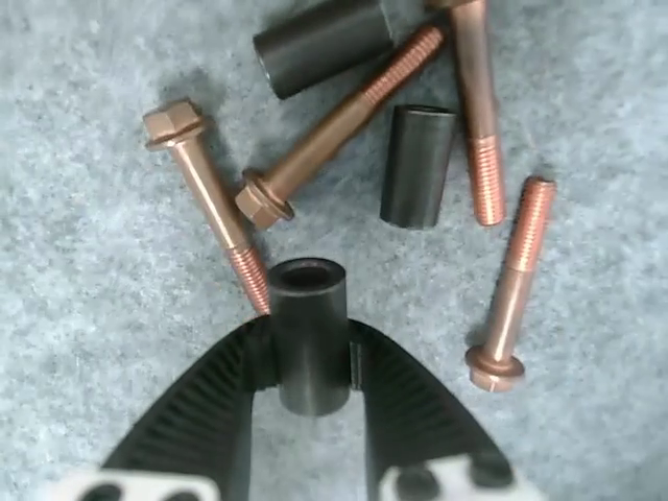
Looking at the surface at 323,243 and the black sleeve seen at 308,314, the camera sits closer to the black sleeve seen at 308,314.
